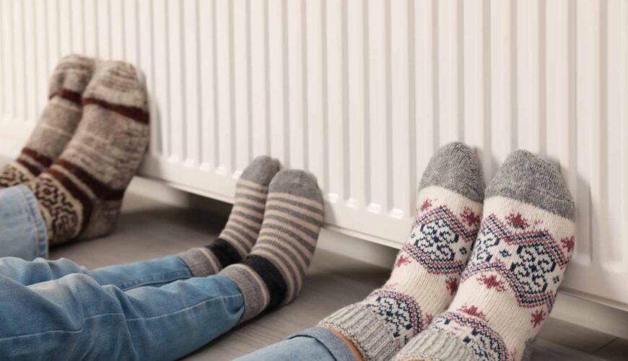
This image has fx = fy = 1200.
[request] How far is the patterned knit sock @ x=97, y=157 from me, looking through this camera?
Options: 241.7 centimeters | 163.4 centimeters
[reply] 163.4 centimeters
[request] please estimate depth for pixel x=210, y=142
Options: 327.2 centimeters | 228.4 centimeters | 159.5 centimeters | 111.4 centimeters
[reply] 159.5 centimeters
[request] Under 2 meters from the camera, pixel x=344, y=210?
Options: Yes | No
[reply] Yes
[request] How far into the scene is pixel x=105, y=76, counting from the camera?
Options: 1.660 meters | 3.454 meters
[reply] 1.660 meters
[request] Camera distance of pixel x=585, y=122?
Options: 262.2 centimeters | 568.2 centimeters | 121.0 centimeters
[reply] 121.0 centimeters
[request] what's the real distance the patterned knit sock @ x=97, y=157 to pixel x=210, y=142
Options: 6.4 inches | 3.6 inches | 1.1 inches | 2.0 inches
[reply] 6.4 inches
